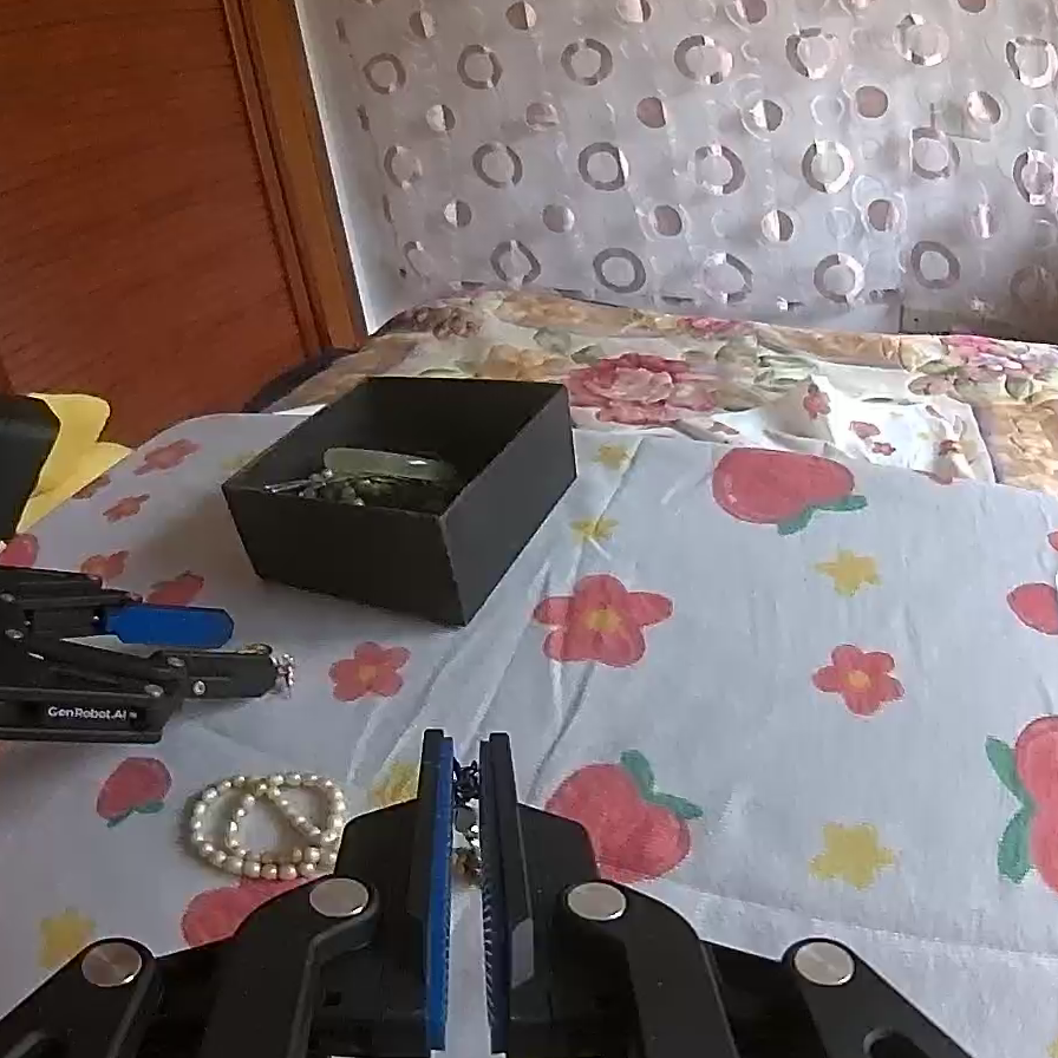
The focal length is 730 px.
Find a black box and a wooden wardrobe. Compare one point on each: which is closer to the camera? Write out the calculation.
Black box: at (458, 416), depth ≈ 38.9 cm
Wooden wardrobe: at (45, 191), depth ≈ 82.4 cm
Comparison: 38.9 < 82.4
Answer: black box
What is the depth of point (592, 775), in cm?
23.6
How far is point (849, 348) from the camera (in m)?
1.121
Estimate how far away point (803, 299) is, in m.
1.806
